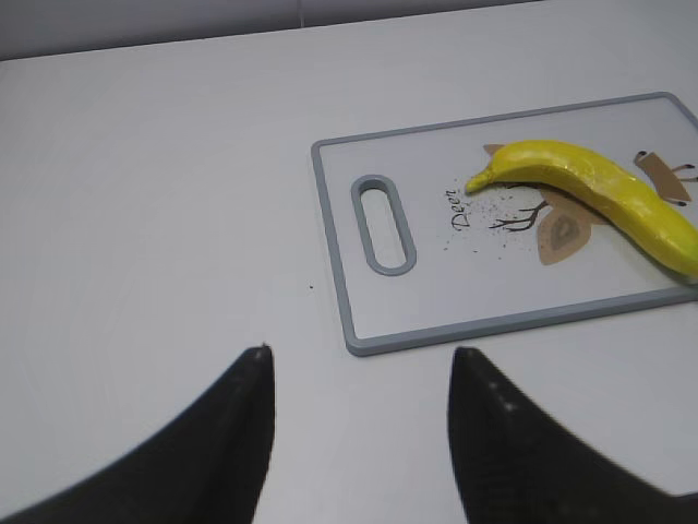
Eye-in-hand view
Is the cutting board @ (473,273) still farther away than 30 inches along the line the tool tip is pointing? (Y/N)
N

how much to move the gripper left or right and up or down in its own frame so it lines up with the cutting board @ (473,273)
The gripper should go 3.5 inches to the right and 3.5 inches down.

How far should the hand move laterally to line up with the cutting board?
Probably 3.5 inches to the right.

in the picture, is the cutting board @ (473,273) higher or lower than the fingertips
The cutting board @ (473,273) is higher in the picture.

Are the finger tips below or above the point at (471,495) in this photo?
The finger tips appear above the point at (471,495) in the photo.

